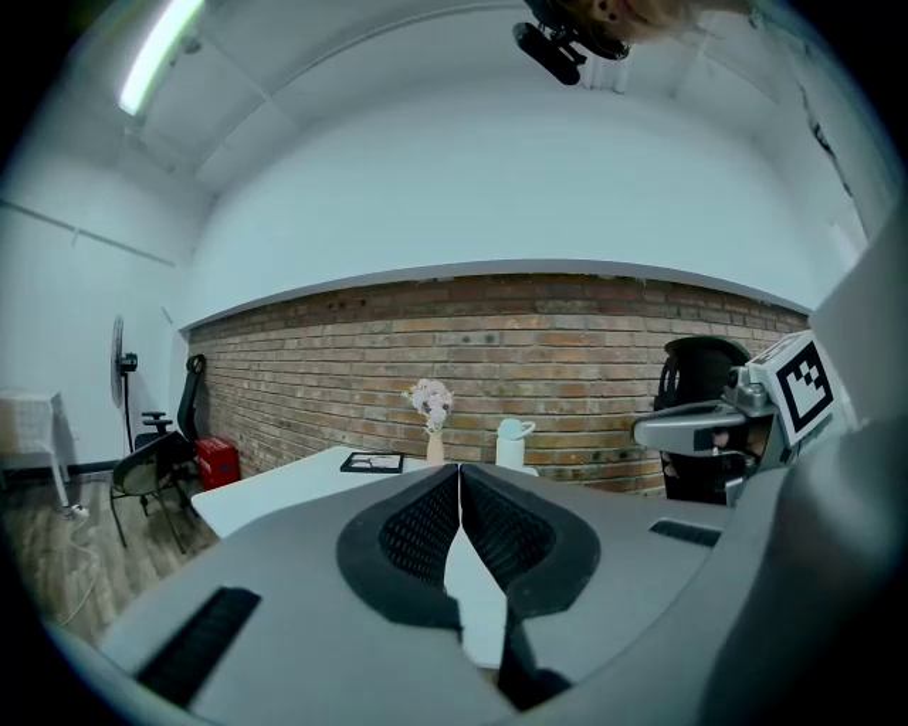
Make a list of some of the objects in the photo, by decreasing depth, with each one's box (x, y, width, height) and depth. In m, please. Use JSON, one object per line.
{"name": "flower vase", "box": [427, 431, 17, 36], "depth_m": 0.666}
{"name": "white kettle", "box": [495, 418, 41, 53], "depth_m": 0.591}

